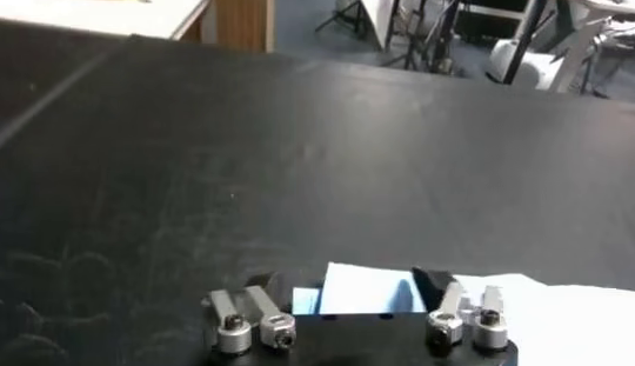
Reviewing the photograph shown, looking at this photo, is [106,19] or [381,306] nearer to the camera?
[381,306]

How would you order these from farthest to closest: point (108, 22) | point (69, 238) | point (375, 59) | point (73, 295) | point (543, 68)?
point (375, 59) → point (543, 68) → point (108, 22) → point (69, 238) → point (73, 295)

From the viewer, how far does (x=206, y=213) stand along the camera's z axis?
0.899ft

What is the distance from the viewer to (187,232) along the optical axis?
0.845 feet

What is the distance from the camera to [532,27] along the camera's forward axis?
2.092 m

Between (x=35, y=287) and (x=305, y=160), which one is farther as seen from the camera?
(x=305, y=160)

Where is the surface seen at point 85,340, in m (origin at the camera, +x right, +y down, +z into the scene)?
(-0.114, 0.077, 0.193)

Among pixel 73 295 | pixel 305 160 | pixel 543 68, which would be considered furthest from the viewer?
pixel 543 68

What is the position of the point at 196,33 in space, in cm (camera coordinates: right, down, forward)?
(-30.9, -38.4, 101.0)

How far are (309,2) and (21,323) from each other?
4.067 m

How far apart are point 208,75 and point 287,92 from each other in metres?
0.093

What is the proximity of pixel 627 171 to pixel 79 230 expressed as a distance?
51.1cm

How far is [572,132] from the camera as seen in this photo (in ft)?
1.489

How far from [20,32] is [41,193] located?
326 millimetres

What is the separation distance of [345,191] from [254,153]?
0.087m

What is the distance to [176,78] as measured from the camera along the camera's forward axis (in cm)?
43.2

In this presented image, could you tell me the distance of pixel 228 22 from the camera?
1.003 m

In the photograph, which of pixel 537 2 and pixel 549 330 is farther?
pixel 537 2

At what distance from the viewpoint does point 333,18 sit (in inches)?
130.30

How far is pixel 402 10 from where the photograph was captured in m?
3.106

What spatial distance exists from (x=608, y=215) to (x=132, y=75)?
491 millimetres

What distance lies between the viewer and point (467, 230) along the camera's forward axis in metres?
0.295

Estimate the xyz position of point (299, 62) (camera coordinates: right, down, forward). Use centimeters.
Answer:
(-2.3, -15.6, 50.8)
